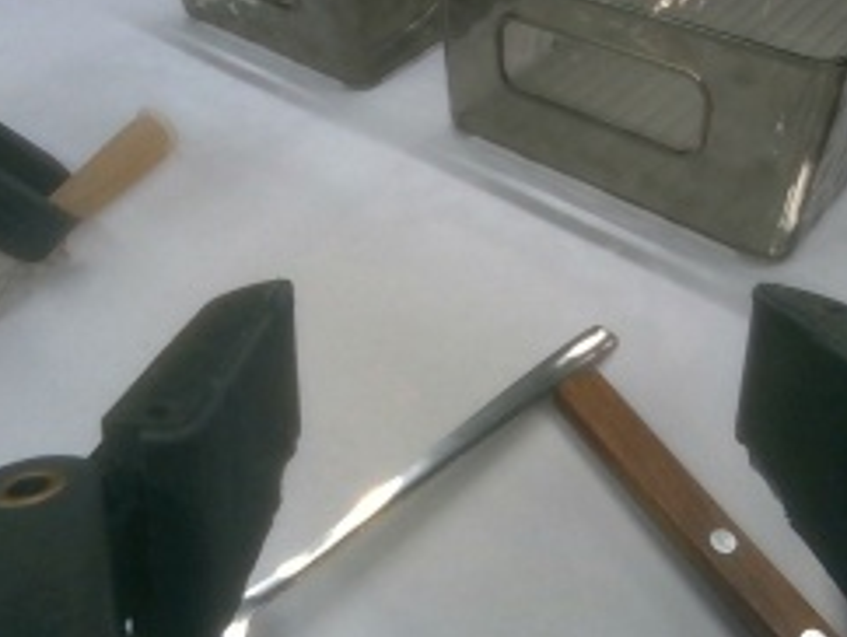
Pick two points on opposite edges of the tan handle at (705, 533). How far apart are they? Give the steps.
Physical size ≈ 1.4 cm
Endpoints: (684, 554), (725, 516)
Apparent size = √((725 - 684)² + (554 - 516)²) = 56 px
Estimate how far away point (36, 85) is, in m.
0.385
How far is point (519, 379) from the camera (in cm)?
22.3
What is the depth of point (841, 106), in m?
0.221
